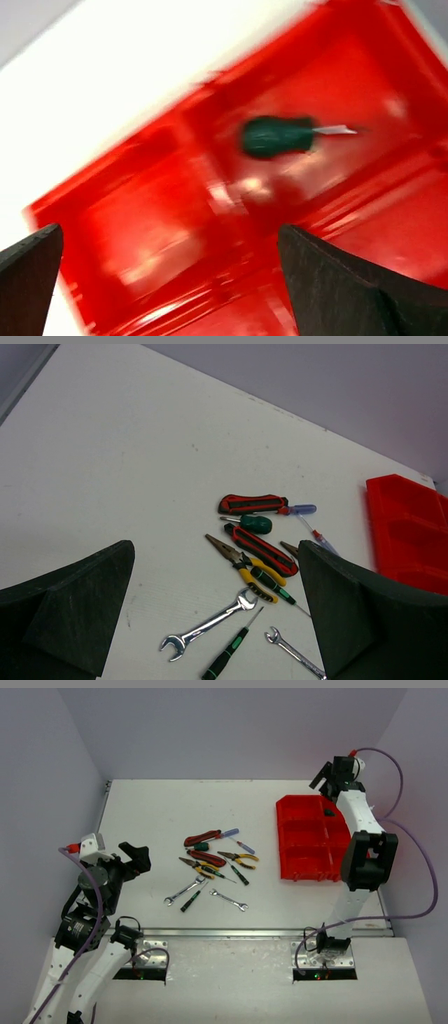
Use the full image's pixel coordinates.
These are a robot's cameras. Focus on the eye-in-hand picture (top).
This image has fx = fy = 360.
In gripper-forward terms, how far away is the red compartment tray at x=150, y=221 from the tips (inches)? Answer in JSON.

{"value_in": 4.3}

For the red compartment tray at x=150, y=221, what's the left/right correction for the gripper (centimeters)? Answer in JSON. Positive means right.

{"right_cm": -1.8}

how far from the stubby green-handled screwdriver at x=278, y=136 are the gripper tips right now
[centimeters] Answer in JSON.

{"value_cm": 19.0}

